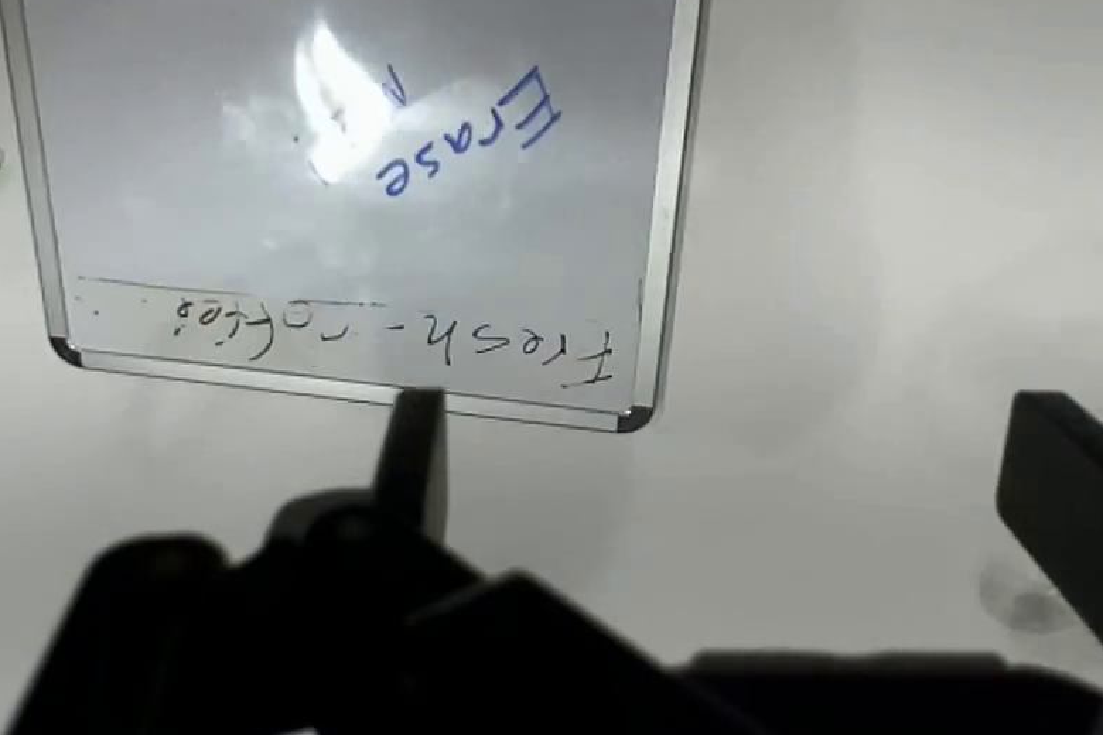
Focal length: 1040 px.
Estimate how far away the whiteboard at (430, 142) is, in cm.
56.2
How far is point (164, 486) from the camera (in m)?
0.664
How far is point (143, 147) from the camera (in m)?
0.568
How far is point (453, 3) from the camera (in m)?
0.515
